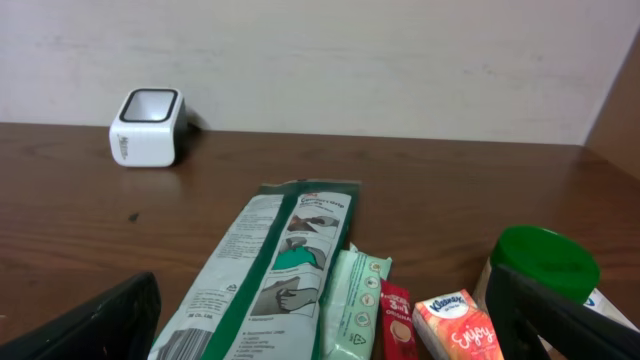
In this camera frame, is the pale green packet above or below where the gripper is pointing, i.e. should it move up or down?
Options: up | down
down
Does aligning the hand with the pale green packet involve moving right?
Options: No | Yes
Yes
Lateral shift needed to align the end effector with the red sachet?
Options: 0.068 m left | 0.068 m right
0.068 m right
If we only count the gripper's forward direction, how far is the pale green packet from the fingertips?
Options: 0.123 m | 0.026 m | 0.057 m
0.123 m
In gripper-forward terms, how far away is the red sachet from the tips?
Options: 0.147 m | 0.323 m | 0.707 m
0.147 m
